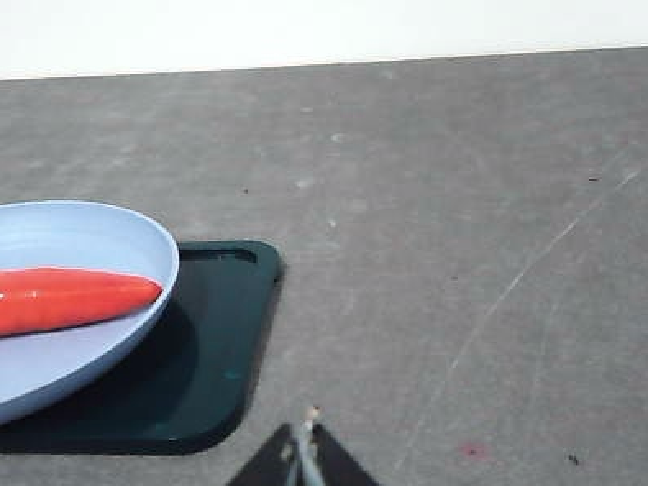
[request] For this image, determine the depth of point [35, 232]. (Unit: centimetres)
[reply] 42.8 centimetres
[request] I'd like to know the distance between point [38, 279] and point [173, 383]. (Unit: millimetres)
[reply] 86 millimetres
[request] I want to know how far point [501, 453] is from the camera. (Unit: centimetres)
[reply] 28.5 centimetres
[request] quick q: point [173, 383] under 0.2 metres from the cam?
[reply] No
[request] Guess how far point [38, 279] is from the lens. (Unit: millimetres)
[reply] 352 millimetres
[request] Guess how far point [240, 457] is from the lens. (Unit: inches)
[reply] 11.5 inches
